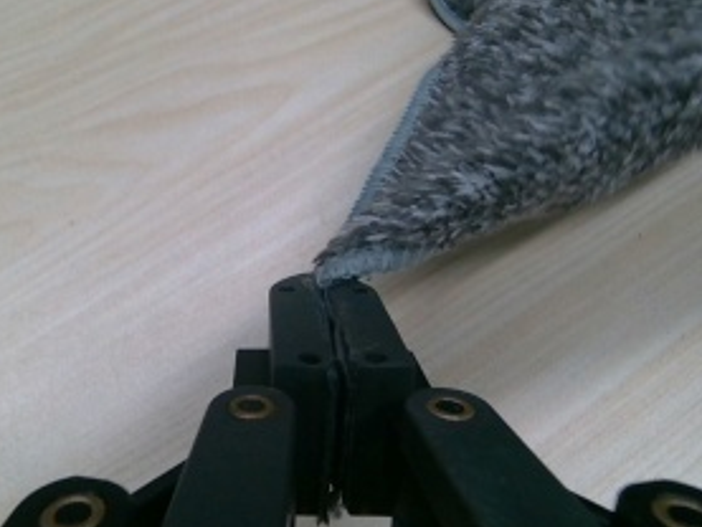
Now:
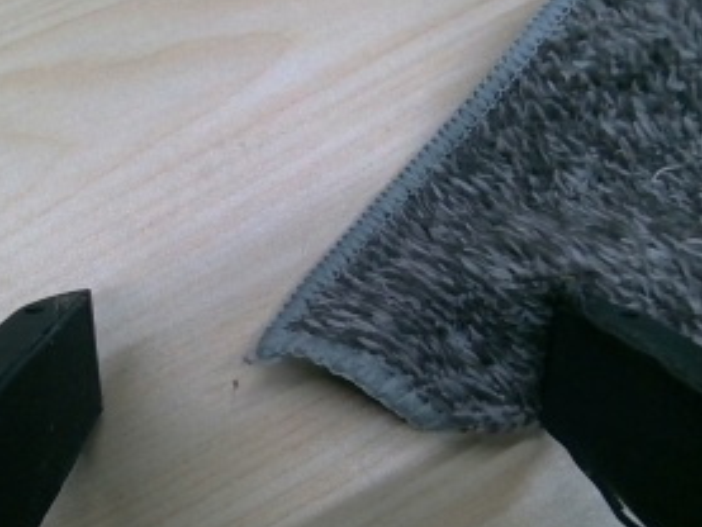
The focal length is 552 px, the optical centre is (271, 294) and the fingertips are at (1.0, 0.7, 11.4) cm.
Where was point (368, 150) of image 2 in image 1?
[357, 151]
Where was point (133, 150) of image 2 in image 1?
[194, 165]
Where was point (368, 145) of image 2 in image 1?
[356, 148]
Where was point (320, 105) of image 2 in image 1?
[320, 126]
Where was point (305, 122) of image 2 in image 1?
[311, 138]
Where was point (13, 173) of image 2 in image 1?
[113, 186]
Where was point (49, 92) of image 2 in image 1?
[131, 133]
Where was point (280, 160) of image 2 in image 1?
[297, 163]
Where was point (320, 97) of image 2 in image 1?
[319, 121]
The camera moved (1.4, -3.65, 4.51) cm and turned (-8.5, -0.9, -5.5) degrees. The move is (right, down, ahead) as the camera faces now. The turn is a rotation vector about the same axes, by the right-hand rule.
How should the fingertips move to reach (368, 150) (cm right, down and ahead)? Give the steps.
Match in image 1: (357, 151)
Lens distortion: small
Without the rotation = (357, 151) rotated by (8.5, 0.9, 5.5) degrees = (389, 69)
Parallax in y = 69 − 150 = -81 px
Pixels from centre = 69 − 294 = -225 px
Depth = (focal length × move down − pixels from centre × move ahead) ÷ parallax = (552 × (-3.65) − (-225) × 4.51) ÷ (-81) = (-2014.8 − (-1014.75)) ÷ (-81) = -1000.05 ÷ (-81) = 12.3 cm
Right of the camera = (x − centre x) × depth ÷ focal length = (368 − 271) × 12.3 ÷ 552 = 2.2 cm
Down from the camera = (y − centre y) × depth ÷ focal length = (150 − 294) × 12.3 ÷ 552 = -3.2 cm
Offset = (right, down, depth) − fingertips = (2.2, -3.2, 12.3) − (1.0, 0.7, 11.4) = (1.2, -3.9, 0.9) cm
Would the fingertips close on that exact spot? no
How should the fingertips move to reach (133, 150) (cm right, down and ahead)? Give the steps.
Match in image 1: (194, 165)
Lens distortion: small
Without the rotation = (194, 165) rotated by (8.5, 0.9, 5.5) degrees = (217, 68)
Parallax in x = 217 − 133 = 84 px
Pixels from centre = 217 − 271 = -54 px
Depth = (focal length × move right − pixels from centre × move ahead) ÷ parallax = (552 × 1.4 − (-54) × 4.51) ÷ 84 = (772.8 − (-243.54)) ÷ 84 = 1016.34 ÷ 84 = 12.1 cm
Right of the camera = (x − centre x) × depth ÷ focal length = (133 − 271) × 12.1 ÷ 552 = -3.0 cm
Down from the camera = (y − centre y) × depth ÷ focal length = (150 − 294) × 12.1 ÷ 552 = -3.2 cm
Offset = (right, down, depth) − fingertips = (-3.0, -3.2, 12.1) − (1.0, 0.7, 11.4) = (-4.0, -3.9, 0.7) cm
Would the fingertips close on that exact spot? no
